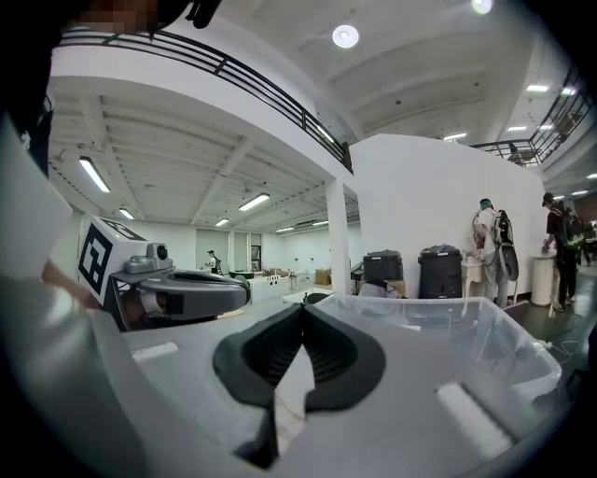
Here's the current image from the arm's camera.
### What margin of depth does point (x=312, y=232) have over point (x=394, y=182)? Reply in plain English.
About 3.59 m.

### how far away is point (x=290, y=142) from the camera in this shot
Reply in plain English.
1.50 m from the camera.

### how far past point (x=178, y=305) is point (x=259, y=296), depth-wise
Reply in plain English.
3.78 m.

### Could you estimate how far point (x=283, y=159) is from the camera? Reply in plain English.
Approximately 2.04 m.

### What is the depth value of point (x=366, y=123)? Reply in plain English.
About 4.55 m.

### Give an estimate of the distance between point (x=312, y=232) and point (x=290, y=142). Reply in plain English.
Estimated: 4.62 m.

